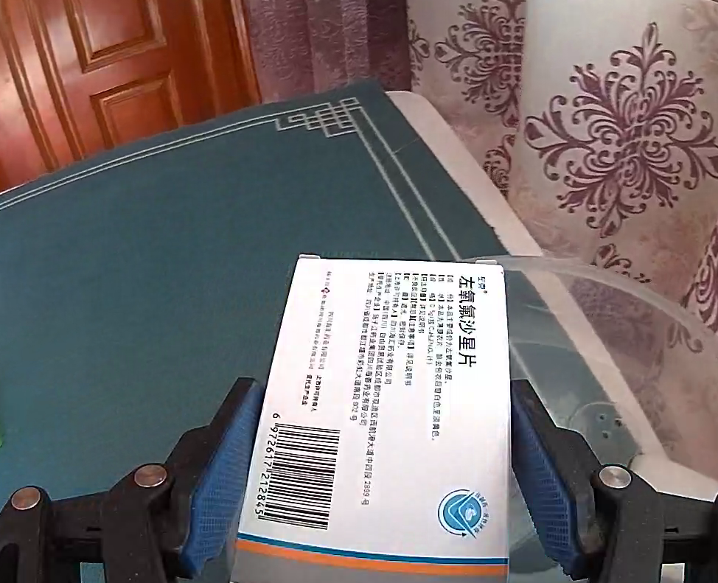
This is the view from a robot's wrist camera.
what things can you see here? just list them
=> box with chinese text, gripper jaws, green table mat, clear plastic container, patterned curtains, wooden door
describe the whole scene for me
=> a gripper with two blue-padded jaws is around a white box printed with chinese text and a barcode, above a table with a dark green covering. a clear plastic container sits behind the box on the right. in the background there's a reddish-brown wooden door and curtains with a purple ornamental pattern.
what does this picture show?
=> a gripper holding a white box with chinese writing over a table covered in dark green, with a door and curtains behind it.
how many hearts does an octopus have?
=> an octopus has three hearts.
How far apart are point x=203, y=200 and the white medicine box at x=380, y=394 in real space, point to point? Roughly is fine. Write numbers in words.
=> twenty-seven centimetres
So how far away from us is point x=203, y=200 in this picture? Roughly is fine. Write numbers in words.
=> thirty-three centimetres
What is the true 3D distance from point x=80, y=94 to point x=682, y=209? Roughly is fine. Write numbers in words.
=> one hundred two centimetres
